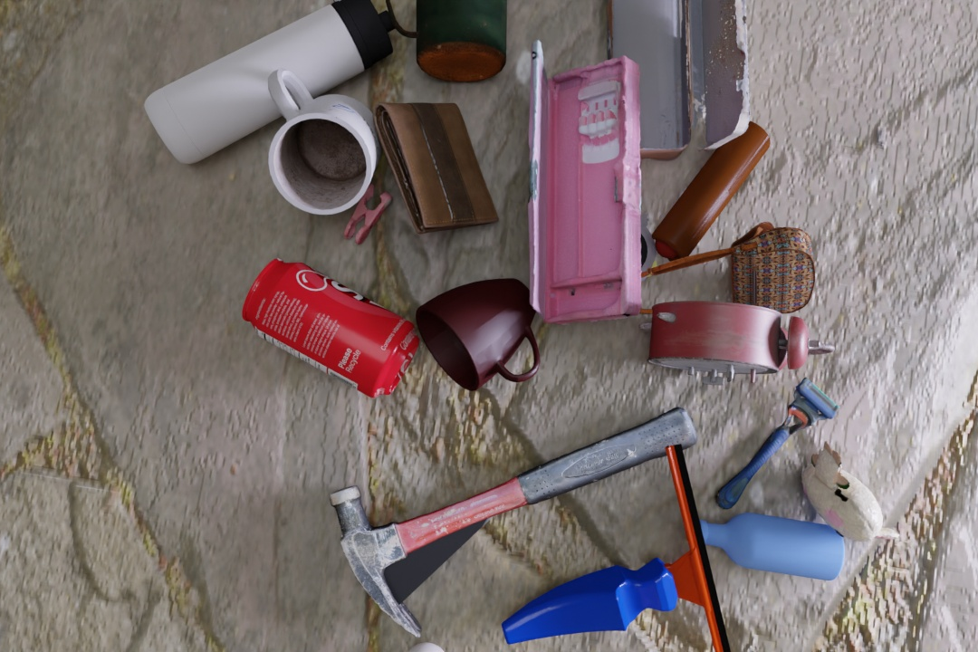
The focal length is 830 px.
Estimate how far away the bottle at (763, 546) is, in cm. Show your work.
Edge pixels: (702, 533), (844, 555)
True size ≈ 12.6 cm
Size in the image = √((844 − 702)² + (555 − 533)²) = 144 px
Distance from the camera = focal length × true size ÷ size in the image = 830 × 12.6 ÷ 144 = 72.6 cm
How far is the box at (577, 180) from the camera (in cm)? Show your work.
Edge pixels: (584, 67), (584, 321)
True size ≈ 21.8 cm
Size in the image = 321 − 67 = 254 px
Distance from the camera = focal length × true size ÷ size in the image = 830 × 21.8 ÷ 254 = 71.2 cm
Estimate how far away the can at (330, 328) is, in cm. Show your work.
Edge pixels: (252, 283), (407, 367)
True size ≈ 15.4 cm
Size in the image = √((407 − 252)² + (367 − 283)²) = 176 px
Distance from the camera = focal length × true size ÷ size in the image = 830 × 15.4 ÷ 176 = 72.6 cm
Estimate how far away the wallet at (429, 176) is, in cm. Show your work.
Edge pixels: (411, 103), (456, 228)
True size ≈ 11.9 cm
Size in the image = √((456 − 411)² + (228 − 103)²) = 133 px
Distance from the camera = focal length × true size ÷ size in the image = 830 × 11.9 ÷ 133 = 74.3 cm
